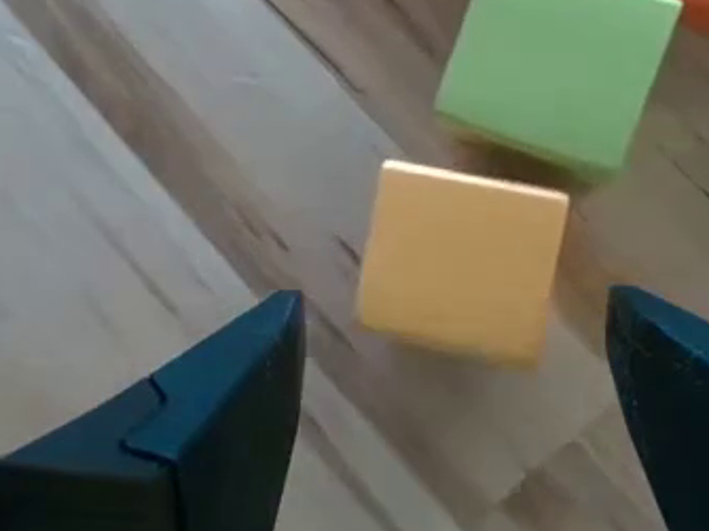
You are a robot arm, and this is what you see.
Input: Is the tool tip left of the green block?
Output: yep
